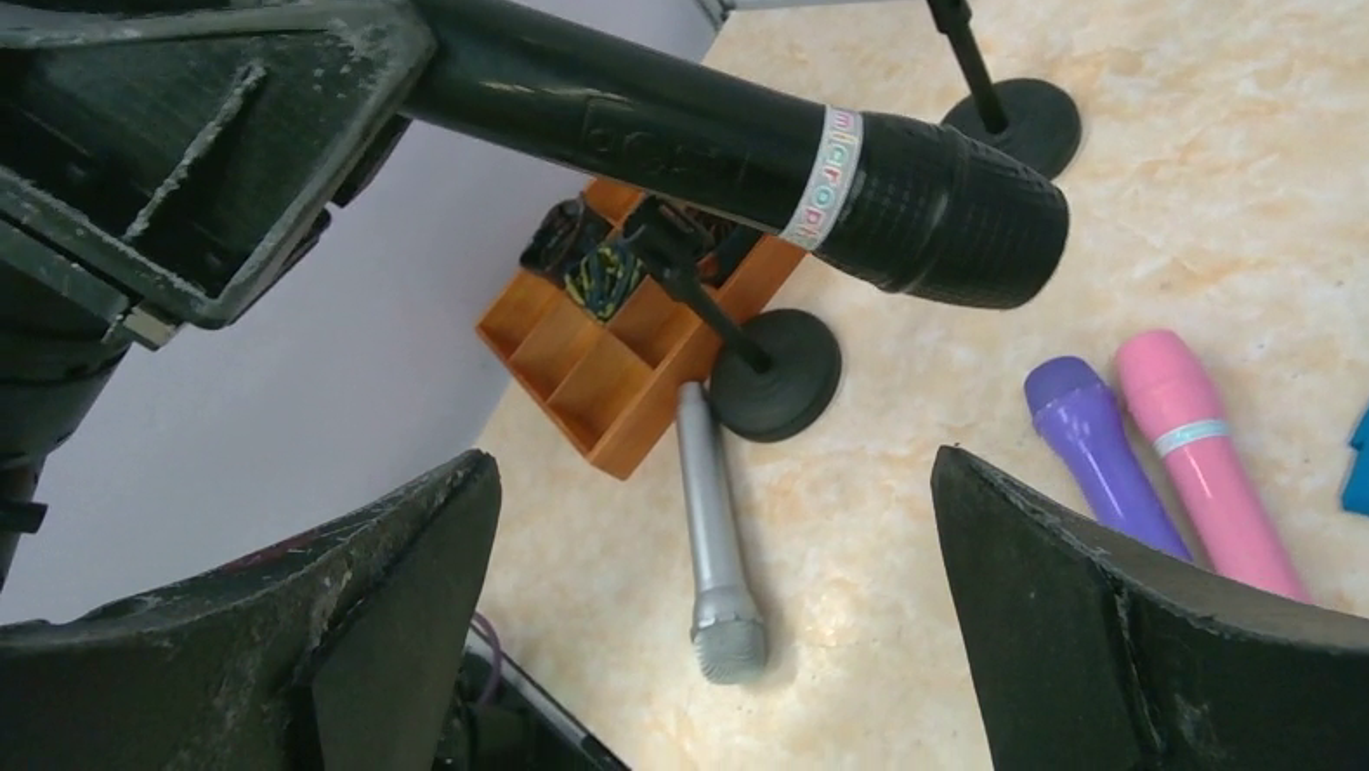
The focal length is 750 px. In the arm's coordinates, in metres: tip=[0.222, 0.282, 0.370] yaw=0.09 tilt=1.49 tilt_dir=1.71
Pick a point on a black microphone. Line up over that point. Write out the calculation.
Black microphone: at (875, 188)
Going straight down, the gripper lands at: (1054, 722)
Error right in the image ≈ 0.038 m, ignoring height (the point only appears left of the landing spot because of the viewpoint)
Error up in the image ≈ 0.065 m
Image right, in the arm's axes = (cos(yaw), sin(yaw)) = (cos(0.09), sin(0.09)) = (0.996, 0.090)
Image up, in the arm's axes = (-sin(yaw), cos(yaw)) = (-0.090, 0.996)
Move = error right × image right + error up × image up = 0.038 × (0.996, 0.090) + 0.065 × (-0.090, 0.996) = (0.032, 0.068) m
Goal = tip + move = (0.222, 0.282) + (0.032, 0.068) = (0.254, 0.350) m
Distance to move = √(0.032² + 0.068²) = 0.075 m
Already lined up (within 0.02 m)? 0.075 ≥ 0.02, so no
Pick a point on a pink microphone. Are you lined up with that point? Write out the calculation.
Pink microphone: at (1172, 398)
Going straight down, the gripper lands at: (1054, 722)
Error right in the image ≈ 0.104 m
Error up in the image ≈ 0.145 m
Image right, in the arm's axes = (cos(yaw), sin(yaw)) = (cos(0.09), sin(0.09)) = (0.996, 0.090)
Image up, in the arm's axes = (-sin(yaw), cos(yaw)) = (-0.090, 0.996)
Move = error right × image right + error up × image up = 0.104 × (0.996, 0.090) + 0.145 × (-0.090, 0.996) = (0.091, 0.154) m
Goal = tip + move = (0.222, 0.282) + (0.091, 0.154) = (0.313, 0.436) m
Distance to move = √(0.091² + 0.154²) = 0.179 m
Lined up (within 0.02 m)? 0.179 ≥ 0.02, so no
